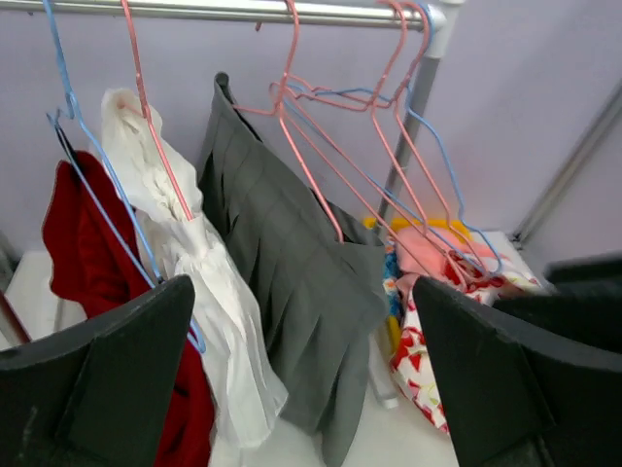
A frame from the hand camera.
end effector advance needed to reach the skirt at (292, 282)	6.1 in
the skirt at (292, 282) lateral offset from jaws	0.9 in left
